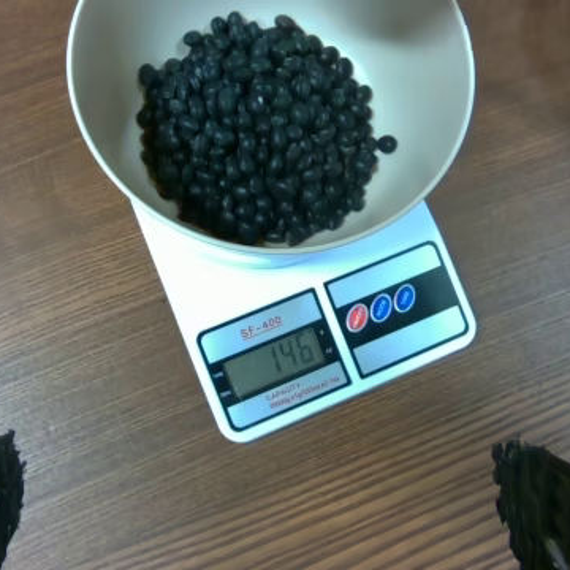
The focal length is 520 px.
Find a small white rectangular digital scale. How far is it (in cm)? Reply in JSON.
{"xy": [307, 331], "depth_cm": 27.4}
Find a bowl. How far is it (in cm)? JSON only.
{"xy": [402, 40], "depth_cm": 25.2}
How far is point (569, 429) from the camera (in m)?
0.295
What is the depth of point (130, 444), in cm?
27.6
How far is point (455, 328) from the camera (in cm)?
28.3
